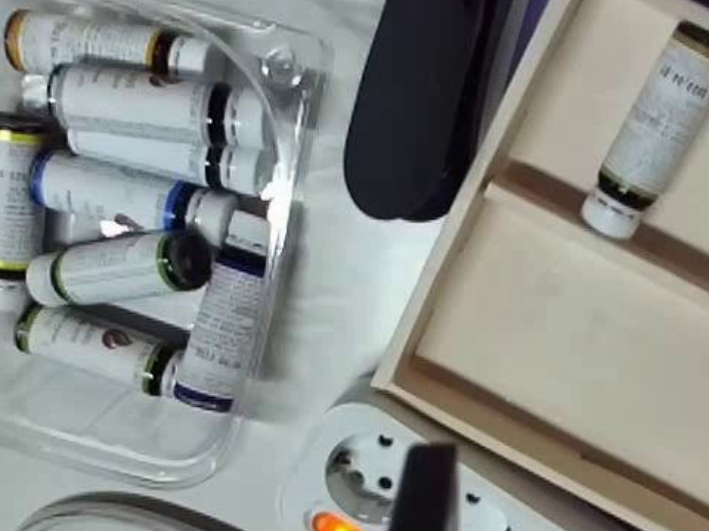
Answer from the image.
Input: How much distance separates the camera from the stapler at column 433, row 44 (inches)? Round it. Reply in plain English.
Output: The depth of the stapler at column 433, row 44 is 14 in.
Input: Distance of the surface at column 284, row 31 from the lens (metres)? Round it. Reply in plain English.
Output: The surface at column 284, row 31 lies at roughly 0.43 m from the camera.
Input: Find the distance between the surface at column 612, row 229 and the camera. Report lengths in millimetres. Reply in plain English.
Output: In this image, the depth of the surface at column 612, row 229 is roughly 389 mm.
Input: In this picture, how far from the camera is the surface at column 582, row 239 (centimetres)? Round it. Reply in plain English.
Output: The surface at column 582, row 239 appears at a camera distance of 39 cm.
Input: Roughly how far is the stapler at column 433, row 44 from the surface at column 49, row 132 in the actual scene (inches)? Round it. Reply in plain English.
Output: The stapler at column 433, row 44 and the surface at column 49, row 132 are 7 in apart.
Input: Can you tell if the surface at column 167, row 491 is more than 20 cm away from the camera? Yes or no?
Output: yes
